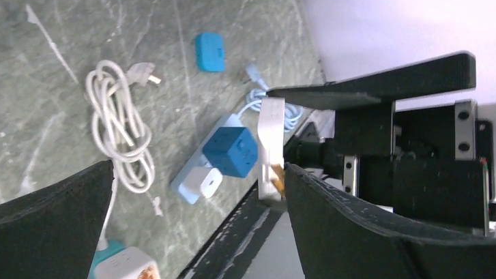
(1) Trimming the picture from its left side, which would disappear sooner: the light-blue power strip @ <228, 121> or the white adapter @ <126, 273>?
Solution: the white adapter
(2) If columns are counted from the image's left edge, is the light-blue power strip @ <228, 121>'s column number minus the white adapter @ <126, 273>'s positive or negative?
Solution: positive
(3) Scanning the photo from top to bottom, do you reach the white adapter @ <126, 273> before the light-blue power strip @ <228, 121>?
Solution: no
(4) Would the light-blue power strip @ <228, 121> lead if the white adapter @ <126, 273> and the light-blue power strip @ <228, 121> got reeled in toward the camera together?
Solution: no
(5) Taking the top-left corner as the origin, which would have the maximum y pixel coordinate, the white adapter @ <126, 273> or the light-blue power strip @ <228, 121>?
Solution: the white adapter
